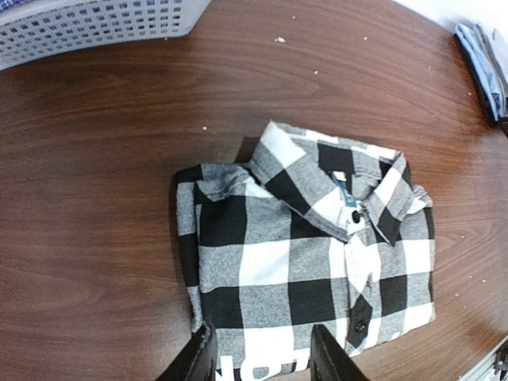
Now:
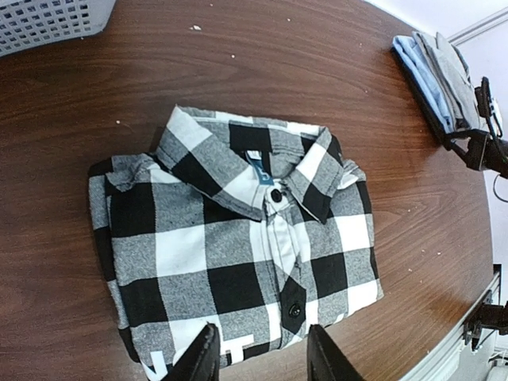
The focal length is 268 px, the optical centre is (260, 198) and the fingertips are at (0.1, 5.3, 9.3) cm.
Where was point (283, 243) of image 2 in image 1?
[358, 262]
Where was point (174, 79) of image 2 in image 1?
[260, 91]
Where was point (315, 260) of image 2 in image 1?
[383, 280]
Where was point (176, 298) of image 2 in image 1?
[255, 307]
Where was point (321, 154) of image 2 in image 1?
[396, 179]
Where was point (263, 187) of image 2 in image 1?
[346, 208]
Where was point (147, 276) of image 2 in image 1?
[229, 285]
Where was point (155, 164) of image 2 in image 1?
[250, 178]
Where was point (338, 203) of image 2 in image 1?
[406, 227]
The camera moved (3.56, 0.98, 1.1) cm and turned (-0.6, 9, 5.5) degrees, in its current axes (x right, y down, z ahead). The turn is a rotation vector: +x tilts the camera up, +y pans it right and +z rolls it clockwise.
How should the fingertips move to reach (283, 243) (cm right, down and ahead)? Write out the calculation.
Same point in image 1: (358, 262)
Lens distortion: too large to triangulate
Depth ≈ 21.9 cm
Right of the camera = (x - centre x) × depth / focal length = (283 - 260) × 21.9 / 268 = 1.9 cm
Down from the camera = (y - centre y) × depth / focal length = (243 - 198) × 21.9 / 268 = 3.7 cm
From the fingertips = (right, down, depth) - fingertips = (1.9, 3.7, 21.9) - (0.1, 5.3, 9.3) = (1.8, -1.6, 12.6) cm
Is that point where the fingertips would close? no
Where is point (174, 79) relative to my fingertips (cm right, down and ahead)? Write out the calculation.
Same point in image 1: (260, 91)
Lens distortion: too large to triangulate
Depth ≈ 23.6 cm
Right of the camera ≈ -8.5 cm
Down from the camera ≈ -11.7 cm
From the fingertips = (right, down, depth) - fingertips = (-8.5, -11.7, 23.6) - (0.1, 5.3, 9.3) = (-8.6, -17.0, 14.3) cm
Is that point where the fingertips would close? no
